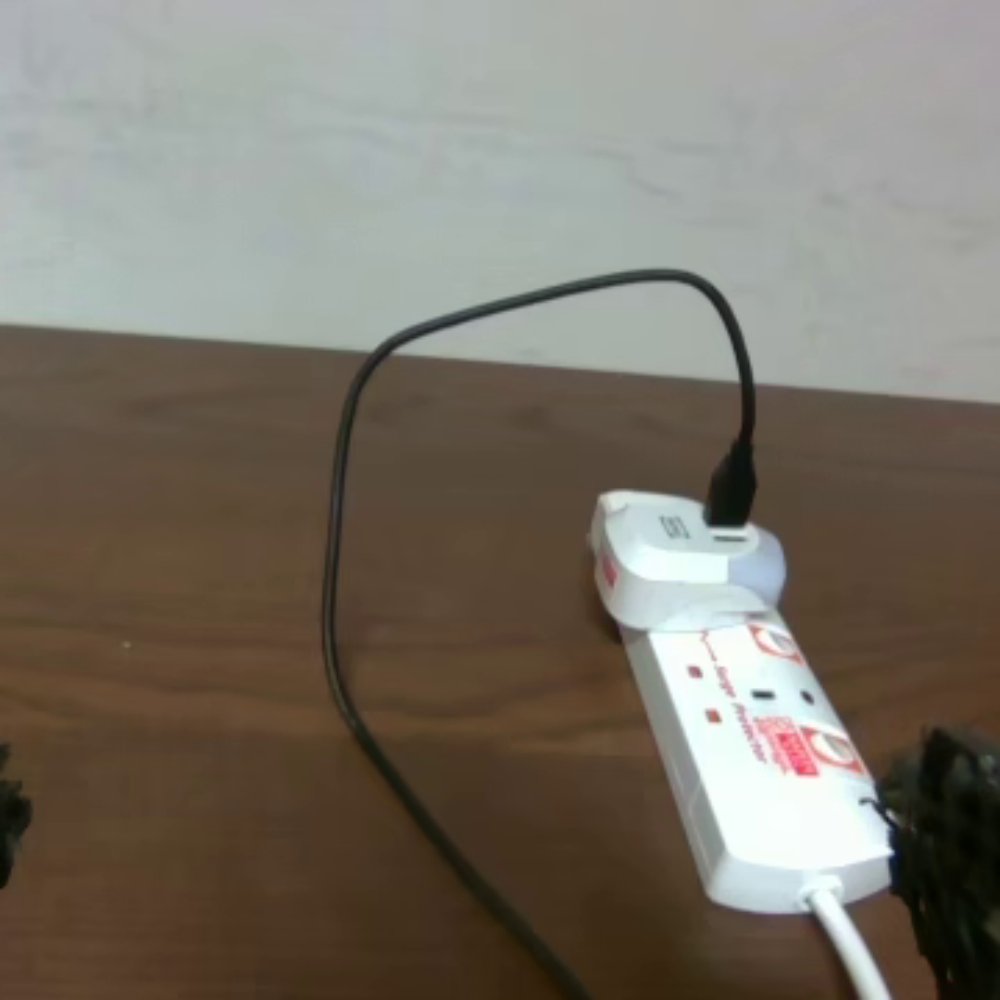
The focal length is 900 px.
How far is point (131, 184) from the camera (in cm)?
55.0
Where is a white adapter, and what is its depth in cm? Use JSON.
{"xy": [787, 831], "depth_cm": 26.8}
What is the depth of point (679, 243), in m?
0.584
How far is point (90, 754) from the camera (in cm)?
30.4
